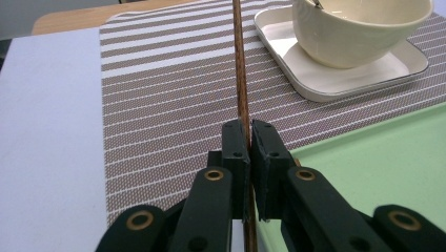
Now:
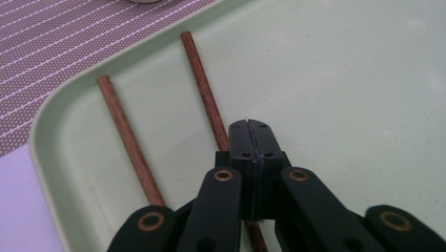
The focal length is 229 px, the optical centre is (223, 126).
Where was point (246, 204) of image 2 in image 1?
on the gripper
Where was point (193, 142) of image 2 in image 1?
hidden
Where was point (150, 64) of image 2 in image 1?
[324, 156]
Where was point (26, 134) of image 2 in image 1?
hidden
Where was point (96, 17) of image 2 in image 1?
[275, 102]
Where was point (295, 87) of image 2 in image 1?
out of view
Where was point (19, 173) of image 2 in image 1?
hidden
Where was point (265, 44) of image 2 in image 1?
[420, 165]
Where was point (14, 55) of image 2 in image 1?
[216, 117]
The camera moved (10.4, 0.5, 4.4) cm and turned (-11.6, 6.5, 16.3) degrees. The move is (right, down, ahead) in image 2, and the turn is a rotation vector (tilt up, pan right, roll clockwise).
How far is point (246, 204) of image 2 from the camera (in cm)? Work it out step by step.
Same point in image 1: it moves with the camera, so can't triangulate
Estimated depth ≈ 8.1 cm
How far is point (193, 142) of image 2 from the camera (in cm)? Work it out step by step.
Same point in image 1: hidden, so can't triangulate
Estimated depth ≈ 12.3 cm
